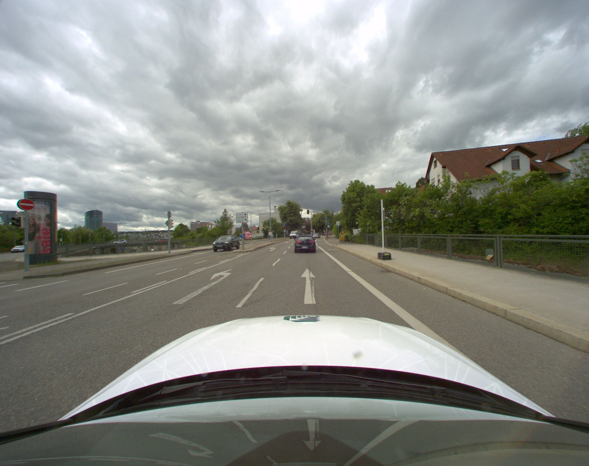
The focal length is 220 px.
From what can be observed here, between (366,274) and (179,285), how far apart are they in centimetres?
635

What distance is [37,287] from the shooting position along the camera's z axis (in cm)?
790

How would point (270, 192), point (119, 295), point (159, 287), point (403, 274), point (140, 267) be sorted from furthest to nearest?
point (270, 192), point (140, 267), point (403, 274), point (159, 287), point (119, 295)

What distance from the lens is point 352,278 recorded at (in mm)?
7373

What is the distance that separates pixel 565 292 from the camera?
457 cm

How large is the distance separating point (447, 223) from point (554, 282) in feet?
45.1

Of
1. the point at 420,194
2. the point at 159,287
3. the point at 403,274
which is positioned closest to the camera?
the point at 159,287

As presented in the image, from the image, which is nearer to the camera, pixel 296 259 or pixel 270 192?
pixel 296 259

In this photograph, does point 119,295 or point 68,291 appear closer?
point 119,295

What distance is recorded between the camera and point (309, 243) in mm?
16874

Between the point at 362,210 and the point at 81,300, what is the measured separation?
83.6 ft

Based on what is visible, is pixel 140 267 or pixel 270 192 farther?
pixel 270 192

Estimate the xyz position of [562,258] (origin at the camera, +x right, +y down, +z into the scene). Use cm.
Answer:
(1639, 163, 1369)

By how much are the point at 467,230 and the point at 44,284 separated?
2399 cm

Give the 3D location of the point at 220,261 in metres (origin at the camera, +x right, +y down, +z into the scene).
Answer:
(-4.75, 1.78, 13.46)

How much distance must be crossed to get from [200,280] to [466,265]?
9.53 meters

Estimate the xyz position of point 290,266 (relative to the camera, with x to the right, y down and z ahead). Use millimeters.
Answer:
(-414, 1643, 10714)

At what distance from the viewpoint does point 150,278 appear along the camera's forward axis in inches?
333

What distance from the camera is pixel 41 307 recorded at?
16.8 ft

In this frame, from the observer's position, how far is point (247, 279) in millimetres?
7478

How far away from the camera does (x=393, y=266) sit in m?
8.91

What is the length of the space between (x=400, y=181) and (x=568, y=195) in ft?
35.0

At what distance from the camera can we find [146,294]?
5.90 m
